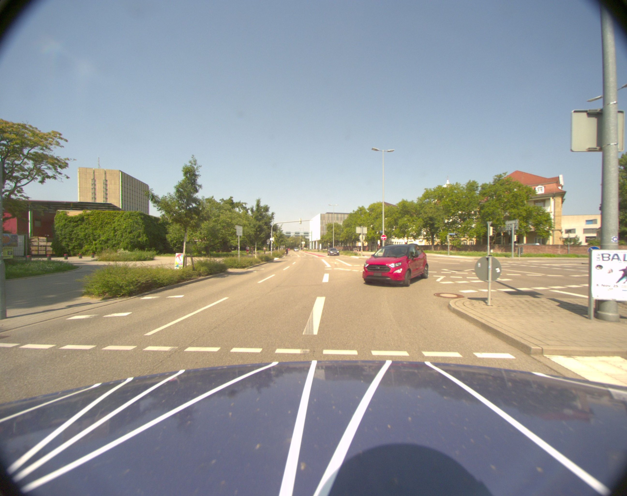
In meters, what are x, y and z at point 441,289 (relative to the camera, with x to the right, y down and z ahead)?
(4.77, 1.47, 8.31)

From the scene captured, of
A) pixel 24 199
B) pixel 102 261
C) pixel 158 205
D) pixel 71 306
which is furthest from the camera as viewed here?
pixel 24 199

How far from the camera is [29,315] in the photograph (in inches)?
224

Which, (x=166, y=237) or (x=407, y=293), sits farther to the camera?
(x=166, y=237)

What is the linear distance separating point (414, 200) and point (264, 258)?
190 ft

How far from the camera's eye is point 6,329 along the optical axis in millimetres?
4815

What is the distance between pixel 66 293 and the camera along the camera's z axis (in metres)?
7.88

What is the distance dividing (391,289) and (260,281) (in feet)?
20.5

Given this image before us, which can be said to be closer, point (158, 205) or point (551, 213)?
point (158, 205)

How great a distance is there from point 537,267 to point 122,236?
4153cm

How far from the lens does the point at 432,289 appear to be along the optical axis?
8.52 m

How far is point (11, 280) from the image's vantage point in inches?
370

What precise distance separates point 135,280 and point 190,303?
2564mm

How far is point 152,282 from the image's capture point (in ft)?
26.8

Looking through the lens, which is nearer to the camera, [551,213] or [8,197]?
[8,197]

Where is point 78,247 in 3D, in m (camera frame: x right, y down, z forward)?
(-28.89, -0.40, 27.00)

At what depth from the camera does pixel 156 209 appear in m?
10.0

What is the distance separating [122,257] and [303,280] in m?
19.1

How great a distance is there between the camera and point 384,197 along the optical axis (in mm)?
24640

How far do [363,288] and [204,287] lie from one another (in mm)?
6908

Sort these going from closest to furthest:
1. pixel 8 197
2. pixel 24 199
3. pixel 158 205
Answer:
pixel 158 205 < pixel 8 197 < pixel 24 199

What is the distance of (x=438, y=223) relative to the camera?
45253 mm

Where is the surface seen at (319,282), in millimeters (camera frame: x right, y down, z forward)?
(212, 1550, 10583)
